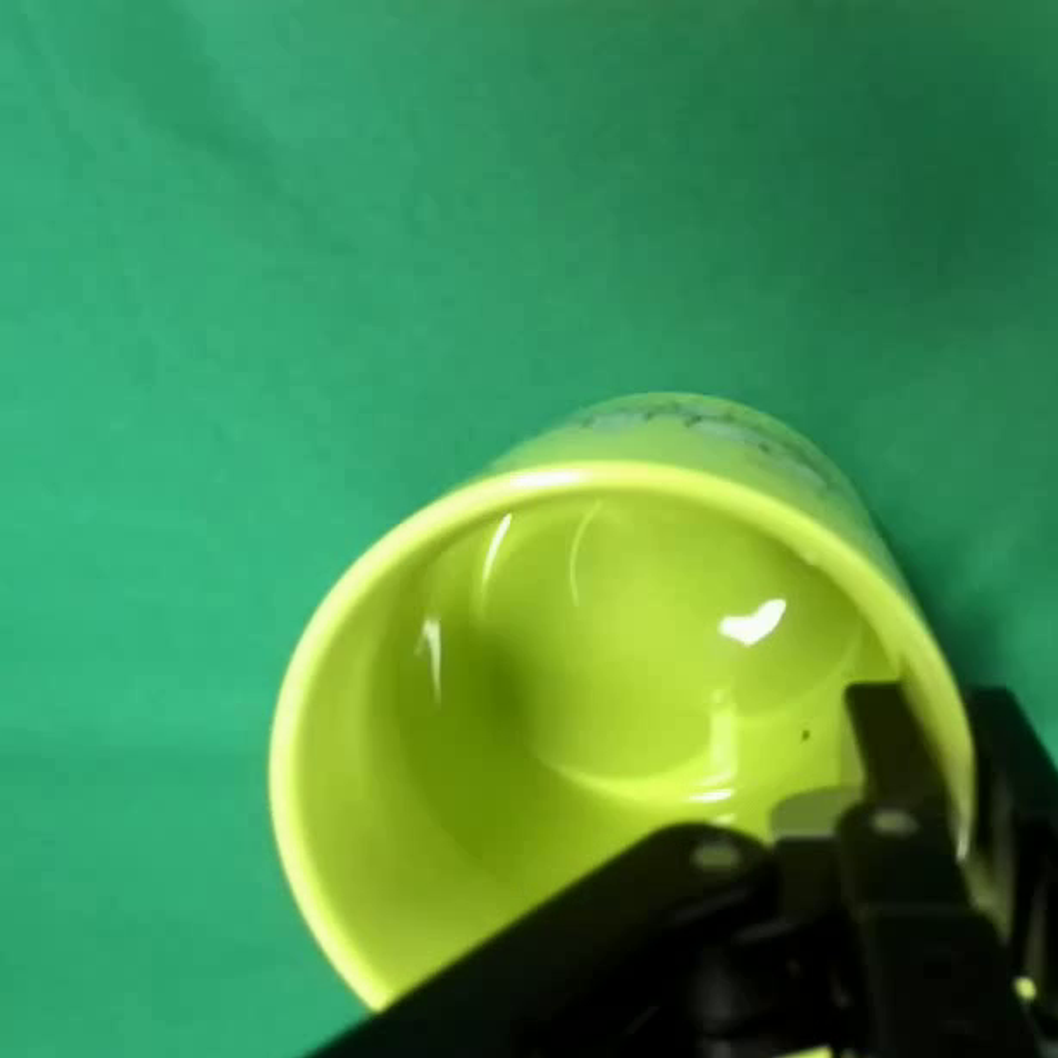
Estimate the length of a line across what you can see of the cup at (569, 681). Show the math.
Physical size ≈ 7.9 cm
Opposite edges: (270, 769), (904, 584)
Size in the image = √((904 - 270)² + (769 - 584)²) = 660 px
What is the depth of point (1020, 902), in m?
0.136
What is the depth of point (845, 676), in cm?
22.4
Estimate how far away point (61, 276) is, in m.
0.230
